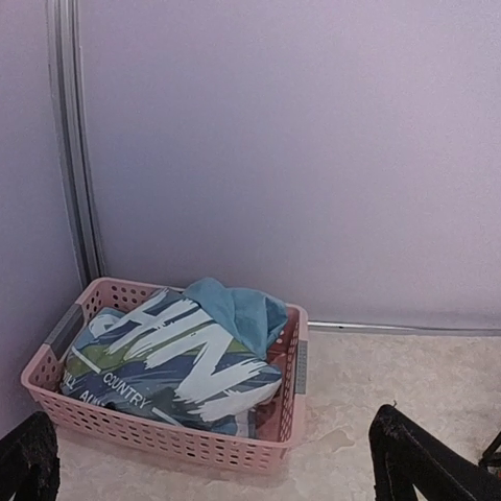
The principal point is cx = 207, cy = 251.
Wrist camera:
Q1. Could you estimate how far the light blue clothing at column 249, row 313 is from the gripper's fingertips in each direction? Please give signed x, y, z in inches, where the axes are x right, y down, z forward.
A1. 2.0, 1.0, 13.7

